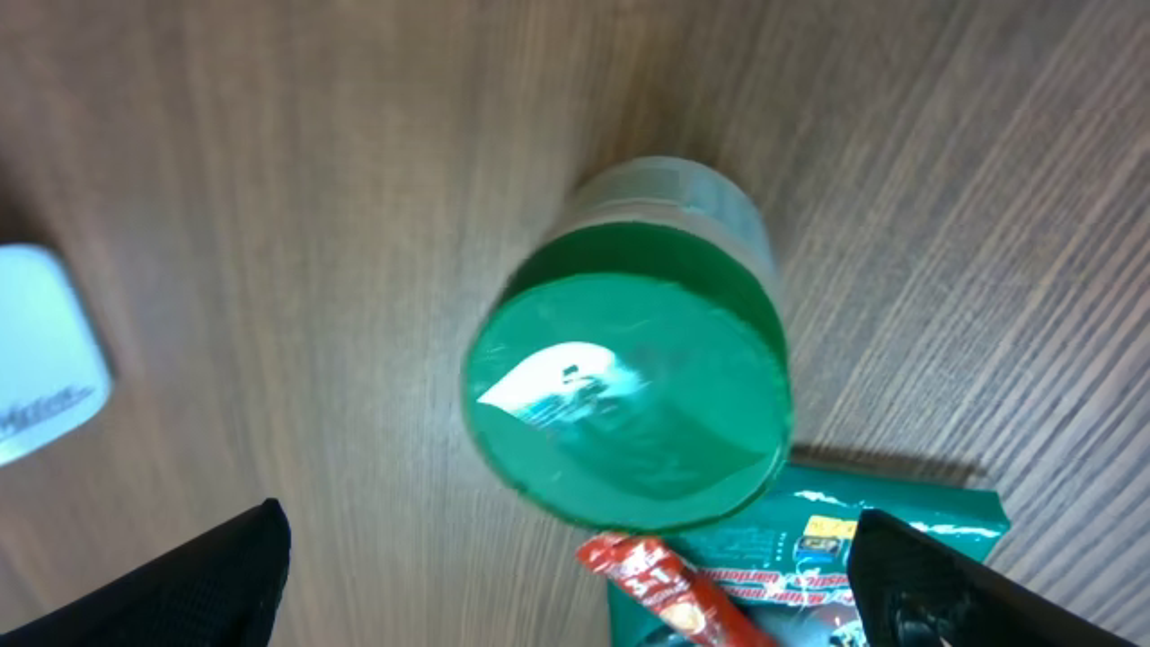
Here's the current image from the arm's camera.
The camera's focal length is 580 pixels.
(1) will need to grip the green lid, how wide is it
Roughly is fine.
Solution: around 60 millimeters
